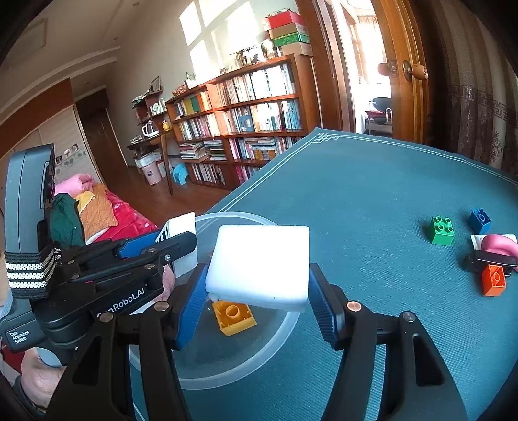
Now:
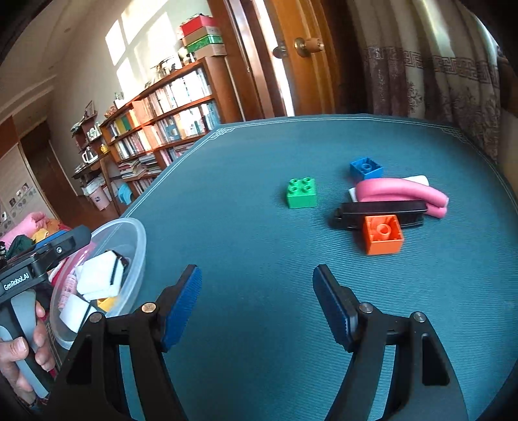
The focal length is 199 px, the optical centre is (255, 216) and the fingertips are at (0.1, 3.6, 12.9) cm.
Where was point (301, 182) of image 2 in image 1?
[443, 221]
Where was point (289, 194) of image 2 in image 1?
[436, 231]
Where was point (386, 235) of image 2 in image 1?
[497, 282]
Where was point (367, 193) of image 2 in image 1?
[492, 246]
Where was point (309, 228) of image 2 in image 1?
[447, 265]
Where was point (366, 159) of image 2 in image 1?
[481, 210]
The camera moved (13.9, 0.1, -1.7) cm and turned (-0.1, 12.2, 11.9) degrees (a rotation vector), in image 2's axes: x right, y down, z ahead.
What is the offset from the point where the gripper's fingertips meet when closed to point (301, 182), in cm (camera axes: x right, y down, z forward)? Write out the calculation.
Same point in image 1: (443, 221)
Lens distortion: too large to triangulate
Estimated depth: about 23.1 cm
Right of the camera: about 5.5 cm
Down from the camera: about -4.0 cm
From the fingertips = (right, down, depth) - fingertips = (5.5, -4.0, 23.1) - (0.1, 3.6, 12.9) = (5.4, -7.6, 10.2) cm
Between the fingers? no
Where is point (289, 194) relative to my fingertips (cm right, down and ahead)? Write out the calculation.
Same point in image 1: (436, 231)
Lens distortion: too large to triangulate
Estimated depth: about 22.2 cm
Right of the camera = (x - centre x) * depth / focal length = (289 - 255) * 22.2 / 199 = 3.8 cm
Down from the camera = (y - centre y) * depth / focal length = (194 - 216) * 22.2 / 199 = -2.5 cm
From the fingertips = (right, down, depth) - fingertips = (3.8, -2.5, 22.2) - (0.1, 3.6, 12.9) = (3.7, -6.1, 9.3) cm
Between the fingers? no
